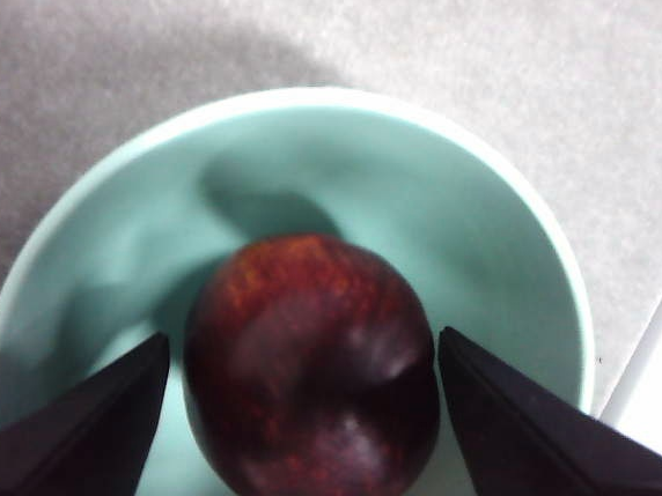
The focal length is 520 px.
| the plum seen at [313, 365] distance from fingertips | 1 in |
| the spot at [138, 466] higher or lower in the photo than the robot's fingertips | lower |
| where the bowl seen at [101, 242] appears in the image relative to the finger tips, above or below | above |
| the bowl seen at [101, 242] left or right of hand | left |
